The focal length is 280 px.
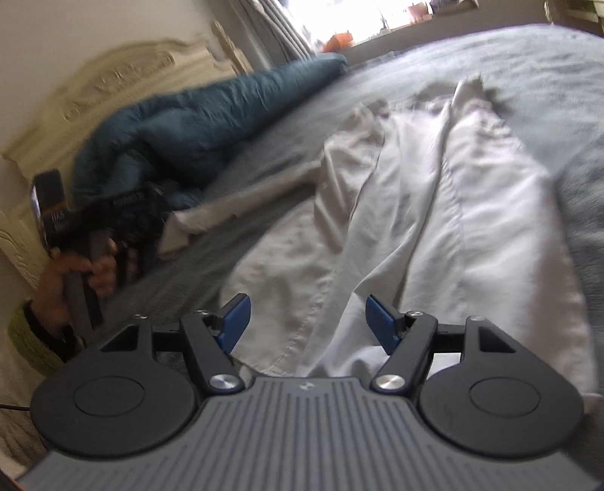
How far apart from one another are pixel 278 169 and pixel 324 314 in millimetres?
462

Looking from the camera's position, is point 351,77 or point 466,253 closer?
point 466,253

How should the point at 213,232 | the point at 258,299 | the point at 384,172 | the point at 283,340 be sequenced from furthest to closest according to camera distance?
1. the point at 213,232
2. the point at 384,172
3. the point at 258,299
4. the point at 283,340

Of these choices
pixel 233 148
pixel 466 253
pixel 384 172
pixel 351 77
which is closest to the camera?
pixel 466 253

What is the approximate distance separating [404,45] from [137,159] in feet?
6.469

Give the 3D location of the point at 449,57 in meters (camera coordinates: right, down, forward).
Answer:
(0.492, -0.609, 0.744)

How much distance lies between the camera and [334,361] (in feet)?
0.647

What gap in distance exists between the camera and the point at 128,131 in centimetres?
87.7

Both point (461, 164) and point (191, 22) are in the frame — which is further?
point (191, 22)

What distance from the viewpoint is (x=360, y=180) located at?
36.3cm

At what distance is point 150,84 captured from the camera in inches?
47.45

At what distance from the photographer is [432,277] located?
0.203 m

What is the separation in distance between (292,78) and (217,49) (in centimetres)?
96.3

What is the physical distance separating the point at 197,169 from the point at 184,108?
330 millimetres

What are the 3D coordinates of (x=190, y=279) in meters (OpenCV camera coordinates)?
(-0.193, 0.075, 0.436)

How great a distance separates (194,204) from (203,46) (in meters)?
1.395

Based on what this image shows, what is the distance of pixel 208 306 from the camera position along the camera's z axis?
0.348 metres

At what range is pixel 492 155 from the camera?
25.1 centimetres

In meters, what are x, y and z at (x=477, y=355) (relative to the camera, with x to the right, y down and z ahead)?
(0.046, 0.033, 0.061)

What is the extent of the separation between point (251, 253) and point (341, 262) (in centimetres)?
14.2

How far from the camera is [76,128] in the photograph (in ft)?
2.892

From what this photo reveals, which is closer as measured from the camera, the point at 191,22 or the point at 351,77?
the point at 351,77

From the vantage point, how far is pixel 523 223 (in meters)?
0.163
